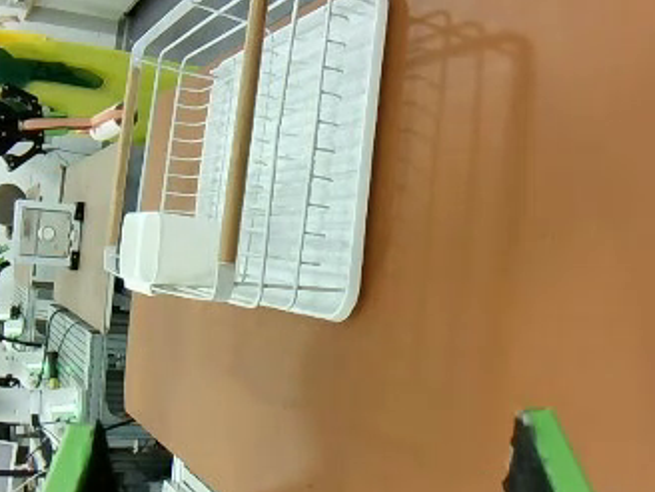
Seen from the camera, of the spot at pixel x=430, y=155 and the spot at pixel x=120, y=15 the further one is the spot at pixel x=120, y=15.
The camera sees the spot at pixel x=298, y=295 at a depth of 72.5 centimeters.
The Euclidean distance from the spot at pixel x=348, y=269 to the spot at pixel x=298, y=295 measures 9.2 centimeters.
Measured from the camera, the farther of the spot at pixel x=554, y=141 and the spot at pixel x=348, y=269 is the spot at pixel x=348, y=269.
